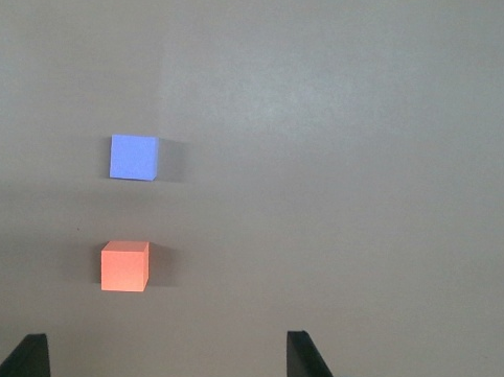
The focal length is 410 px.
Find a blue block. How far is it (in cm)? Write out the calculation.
Location: (133, 151)
Opposite edges: (111, 156), (157, 158)
Size in the image = sqrt((157 - 111)**2 + (158 - 156)**2) = 46 px
Actual size ~ 6.4 cm
Distance = focal length * actual size / size in the image = 410 * 6.4 / 46 = 57.0 cm
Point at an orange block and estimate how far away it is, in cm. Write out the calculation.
Location: (123, 258)
Opposite edges: (101, 266), (147, 266)
Size in the image = 147 - 101 = 46 px
Actual size ~ 6.7 cm
Distance = focal length * actual size / size in the image = 410 * 6.7 / 46 = 59.7 cm
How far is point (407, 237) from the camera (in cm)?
63.0
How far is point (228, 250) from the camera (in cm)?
63.9
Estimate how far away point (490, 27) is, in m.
0.582
